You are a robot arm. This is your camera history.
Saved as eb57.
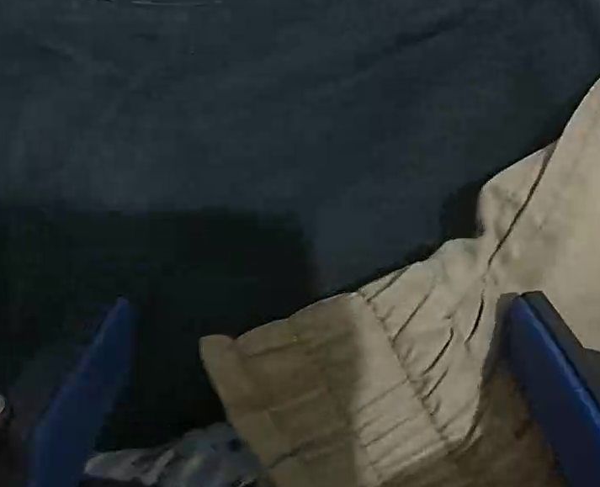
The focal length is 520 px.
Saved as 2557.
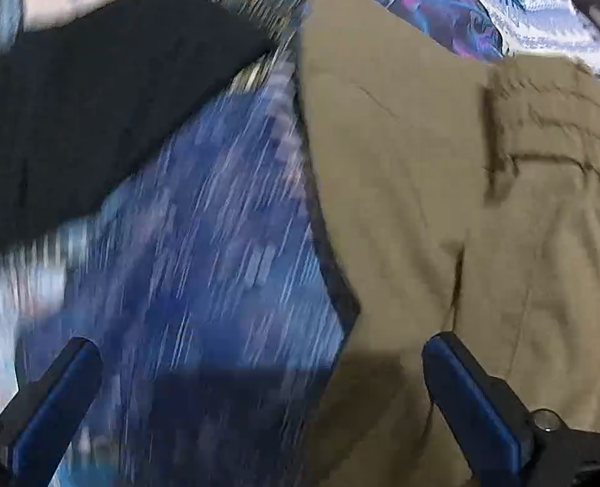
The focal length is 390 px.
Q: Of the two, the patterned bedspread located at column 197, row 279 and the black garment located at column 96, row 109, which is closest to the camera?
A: The patterned bedspread
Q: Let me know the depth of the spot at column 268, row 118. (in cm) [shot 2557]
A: 16.6 centimetres
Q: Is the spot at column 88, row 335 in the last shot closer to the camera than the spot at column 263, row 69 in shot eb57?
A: No
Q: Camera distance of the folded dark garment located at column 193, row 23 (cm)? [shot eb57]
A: 13.8 centimetres
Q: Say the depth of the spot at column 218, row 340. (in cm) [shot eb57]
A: 11.4 centimetres
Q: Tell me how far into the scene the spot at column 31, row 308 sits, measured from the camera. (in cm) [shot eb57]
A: 11.6 centimetres
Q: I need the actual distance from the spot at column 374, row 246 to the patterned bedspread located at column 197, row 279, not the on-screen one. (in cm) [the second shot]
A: 6.8 centimetres
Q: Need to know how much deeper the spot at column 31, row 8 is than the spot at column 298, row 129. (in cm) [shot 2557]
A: 12.8 centimetres
